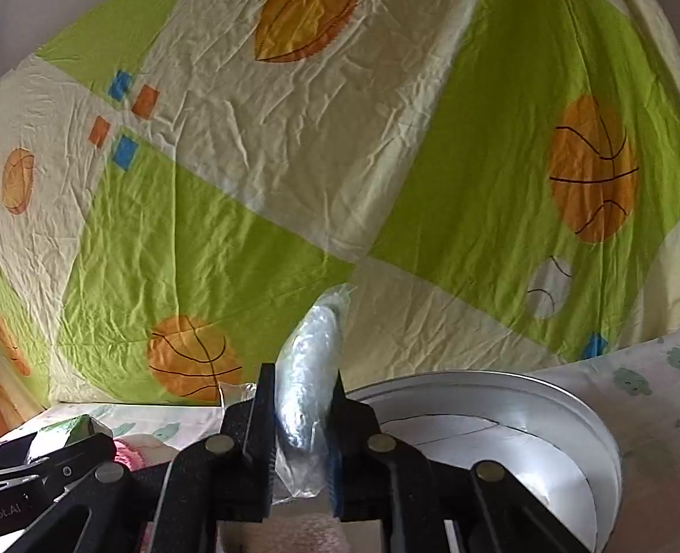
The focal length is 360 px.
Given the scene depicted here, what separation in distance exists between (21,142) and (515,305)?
2.674ft

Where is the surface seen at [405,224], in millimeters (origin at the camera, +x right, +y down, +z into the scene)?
(71, -55, 377)

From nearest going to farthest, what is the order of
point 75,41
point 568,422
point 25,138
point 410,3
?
point 568,422 → point 410,3 → point 75,41 → point 25,138

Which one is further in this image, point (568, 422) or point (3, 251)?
point (3, 251)

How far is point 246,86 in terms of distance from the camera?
13.81 inches

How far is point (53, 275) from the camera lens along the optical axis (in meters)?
0.456

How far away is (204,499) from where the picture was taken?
0.190 ft

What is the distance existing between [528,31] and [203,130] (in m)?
0.401

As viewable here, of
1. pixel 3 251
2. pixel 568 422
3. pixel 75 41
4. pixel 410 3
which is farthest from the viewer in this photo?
pixel 3 251

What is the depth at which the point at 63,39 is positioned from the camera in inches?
14.33

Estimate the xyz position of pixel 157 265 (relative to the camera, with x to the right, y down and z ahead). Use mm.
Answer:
(-231, -15, 415)

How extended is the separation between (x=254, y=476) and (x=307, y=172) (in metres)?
0.334

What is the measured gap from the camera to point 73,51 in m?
0.366

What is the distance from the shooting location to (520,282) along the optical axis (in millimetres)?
375

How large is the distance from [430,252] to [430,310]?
68 mm

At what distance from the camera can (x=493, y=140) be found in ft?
1.136

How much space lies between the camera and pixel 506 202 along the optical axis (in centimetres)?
36.1

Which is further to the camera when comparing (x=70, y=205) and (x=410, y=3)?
(x=70, y=205)

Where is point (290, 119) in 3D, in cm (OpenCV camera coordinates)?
(-4.9, -16.8, 35.4)

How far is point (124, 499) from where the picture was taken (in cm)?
5.5

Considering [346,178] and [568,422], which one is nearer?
[568,422]

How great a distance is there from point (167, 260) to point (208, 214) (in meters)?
0.085

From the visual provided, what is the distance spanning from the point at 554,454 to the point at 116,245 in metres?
0.555
